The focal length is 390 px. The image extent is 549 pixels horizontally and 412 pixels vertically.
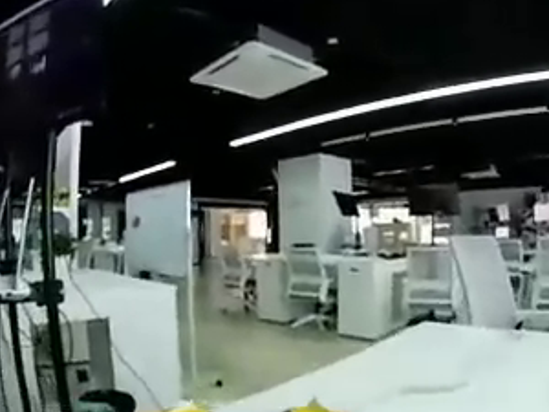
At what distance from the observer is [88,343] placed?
1.71 meters

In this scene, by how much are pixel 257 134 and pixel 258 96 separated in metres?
0.89

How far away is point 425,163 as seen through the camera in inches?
200.91

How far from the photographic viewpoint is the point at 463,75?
3.52 metres

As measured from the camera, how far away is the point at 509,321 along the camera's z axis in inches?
48.68

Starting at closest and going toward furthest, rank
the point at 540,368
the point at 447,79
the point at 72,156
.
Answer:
the point at 540,368
the point at 72,156
the point at 447,79

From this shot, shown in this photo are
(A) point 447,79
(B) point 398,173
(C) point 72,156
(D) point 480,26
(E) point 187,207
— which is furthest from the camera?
(B) point 398,173

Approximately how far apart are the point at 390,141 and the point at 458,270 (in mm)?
4229

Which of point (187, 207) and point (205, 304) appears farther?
point (205, 304)

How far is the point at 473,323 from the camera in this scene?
3.555 feet

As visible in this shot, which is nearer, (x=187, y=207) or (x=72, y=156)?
(x=187, y=207)

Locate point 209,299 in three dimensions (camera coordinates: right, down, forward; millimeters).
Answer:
(-818, 1178, 4735)

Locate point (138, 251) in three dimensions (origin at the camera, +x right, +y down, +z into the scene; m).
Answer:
(-1.003, 0.330, 2.708)

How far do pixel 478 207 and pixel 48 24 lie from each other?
5.20 meters

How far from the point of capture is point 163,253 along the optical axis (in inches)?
95.48

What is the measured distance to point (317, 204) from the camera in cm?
471.6

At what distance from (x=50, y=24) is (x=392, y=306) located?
3635 mm

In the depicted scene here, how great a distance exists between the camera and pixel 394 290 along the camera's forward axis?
365.1cm

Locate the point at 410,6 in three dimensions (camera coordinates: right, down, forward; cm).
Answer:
(104.9, -152.6, 252.9)

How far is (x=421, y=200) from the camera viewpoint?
3937 millimetres

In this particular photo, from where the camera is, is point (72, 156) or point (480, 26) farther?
point (72, 156)

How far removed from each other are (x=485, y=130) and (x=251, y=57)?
347.8cm

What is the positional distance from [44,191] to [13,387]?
44.68 inches
